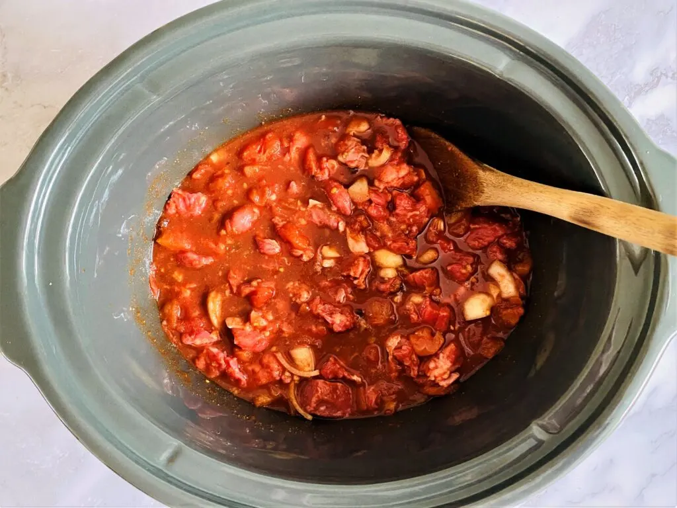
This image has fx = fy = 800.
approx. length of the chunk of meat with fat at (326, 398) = 3.2cm.
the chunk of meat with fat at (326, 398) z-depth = 46.6cm.
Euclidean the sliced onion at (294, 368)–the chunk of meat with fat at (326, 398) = 2.5cm.
